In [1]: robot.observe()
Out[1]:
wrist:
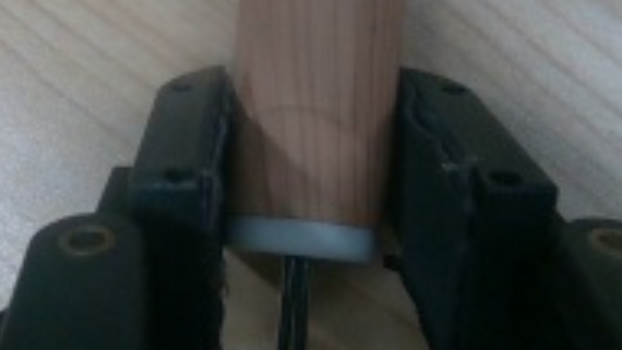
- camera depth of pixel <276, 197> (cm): 8.8
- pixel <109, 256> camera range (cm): 6.9
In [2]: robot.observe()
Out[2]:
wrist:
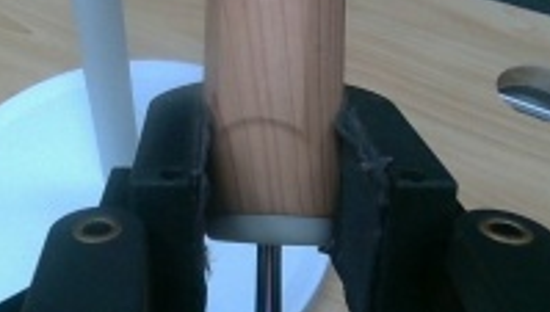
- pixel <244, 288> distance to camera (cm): 27.2
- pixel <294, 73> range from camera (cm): 9.6
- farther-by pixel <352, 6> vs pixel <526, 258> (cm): 36.2
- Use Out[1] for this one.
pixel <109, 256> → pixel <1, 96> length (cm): 5.7
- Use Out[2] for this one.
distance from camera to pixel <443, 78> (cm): 38.6
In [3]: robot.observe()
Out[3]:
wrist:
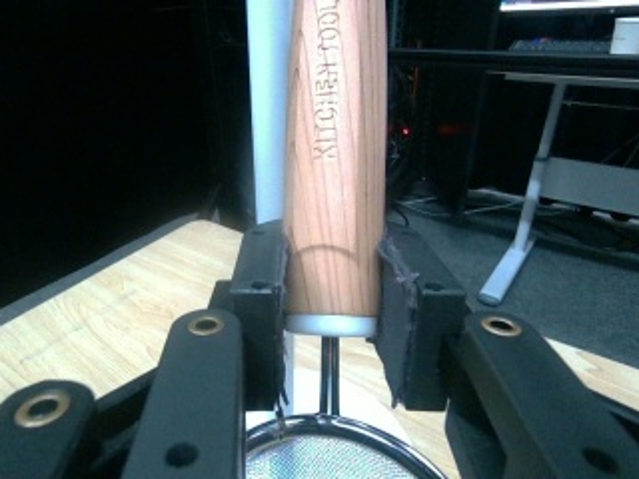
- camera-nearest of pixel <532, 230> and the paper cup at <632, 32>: paper cup at <632, 32>
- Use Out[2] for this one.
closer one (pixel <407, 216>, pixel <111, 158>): pixel <407, 216>
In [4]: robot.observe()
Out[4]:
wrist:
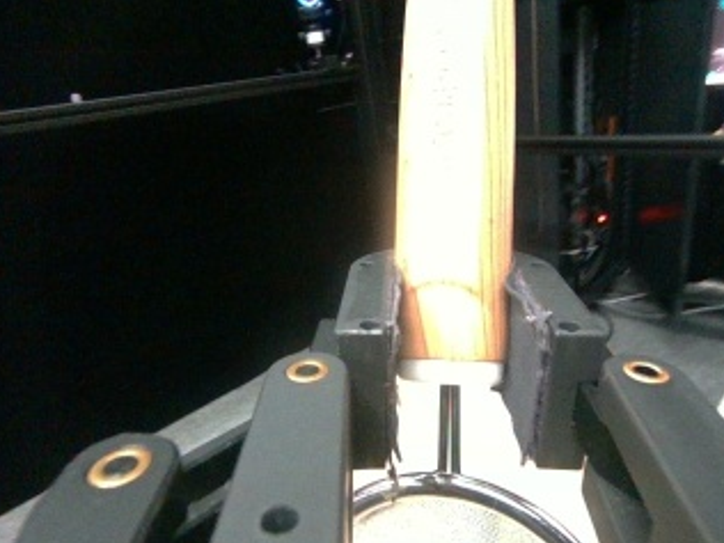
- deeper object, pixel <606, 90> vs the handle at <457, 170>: pixel <606, 90>
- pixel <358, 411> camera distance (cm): 8.0
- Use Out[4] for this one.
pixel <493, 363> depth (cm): 9.6
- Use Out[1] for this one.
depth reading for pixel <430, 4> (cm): 11.6
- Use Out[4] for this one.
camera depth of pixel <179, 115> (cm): 129.8
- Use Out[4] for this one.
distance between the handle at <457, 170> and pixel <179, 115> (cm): 134.4
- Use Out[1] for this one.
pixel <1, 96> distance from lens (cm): 11.2
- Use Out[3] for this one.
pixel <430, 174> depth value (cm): 210.0
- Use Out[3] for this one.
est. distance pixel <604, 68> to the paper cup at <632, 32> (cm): 23.8
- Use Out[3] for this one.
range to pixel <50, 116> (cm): 121.2
